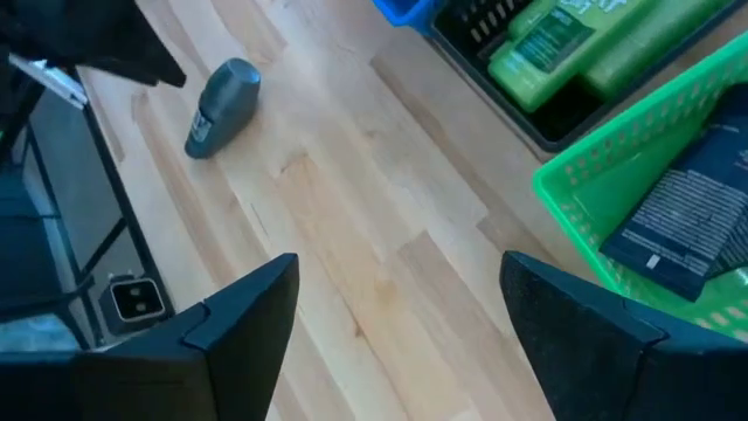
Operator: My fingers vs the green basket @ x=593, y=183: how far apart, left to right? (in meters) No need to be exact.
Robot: I'd say 0.12 m right.
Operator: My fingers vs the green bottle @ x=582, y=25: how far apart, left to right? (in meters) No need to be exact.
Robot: I'd say 0.09 m right.
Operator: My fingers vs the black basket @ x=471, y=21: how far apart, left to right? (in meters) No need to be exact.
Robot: I'd say 0.05 m right.
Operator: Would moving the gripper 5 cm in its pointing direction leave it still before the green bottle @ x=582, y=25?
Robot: Yes
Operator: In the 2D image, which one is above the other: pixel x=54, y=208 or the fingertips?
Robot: Pixel x=54, y=208 appears above the fingertips in the 2D image.
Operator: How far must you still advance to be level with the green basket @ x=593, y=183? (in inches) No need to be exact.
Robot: About 5 in along the axis.
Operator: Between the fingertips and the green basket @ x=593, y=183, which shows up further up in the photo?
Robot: In the photo, the green basket @ x=593, y=183 appears further up.
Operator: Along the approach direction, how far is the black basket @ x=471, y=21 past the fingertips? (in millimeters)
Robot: About 171 mm.
